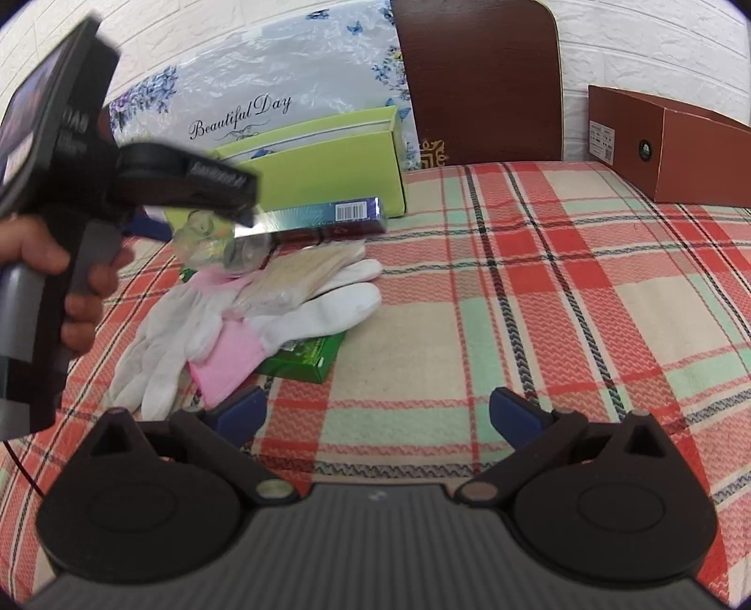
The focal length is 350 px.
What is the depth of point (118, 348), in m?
0.267
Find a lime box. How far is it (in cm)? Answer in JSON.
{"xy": [319, 160], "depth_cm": 29.9}
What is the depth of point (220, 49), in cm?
34.7
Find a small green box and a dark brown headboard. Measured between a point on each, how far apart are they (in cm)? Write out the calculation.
Small green box: pixel (305, 357), depth ≈ 19.5 cm
Dark brown headboard: pixel (479, 80), depth ≈ 36.5 cm
Offset in the image plane ≈ 36.1 cm
Depth offset = 36.5 - 19.5 = 17.0 cm
Total distance = sqrt(offset in the image plane^2 + depth offset^2) = sqrt(36.1^2 + 17.0^2) = 39.9 cm
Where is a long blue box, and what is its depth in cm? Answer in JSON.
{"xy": [324, 218], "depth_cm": 30.0}
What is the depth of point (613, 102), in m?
0.303
